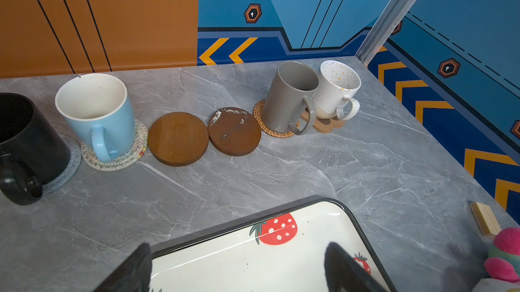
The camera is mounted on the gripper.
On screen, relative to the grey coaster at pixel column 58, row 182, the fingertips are lower.
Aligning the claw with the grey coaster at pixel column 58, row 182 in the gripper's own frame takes 26.3 cm left and 10.6 cm down.
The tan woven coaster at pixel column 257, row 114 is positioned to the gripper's right.
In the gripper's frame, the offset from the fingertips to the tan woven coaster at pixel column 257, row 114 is 4.6 cm right, 7.7 cm down and 37.2 cm forward.
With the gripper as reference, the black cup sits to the left.
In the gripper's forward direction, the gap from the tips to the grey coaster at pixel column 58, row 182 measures 18.8 cm.
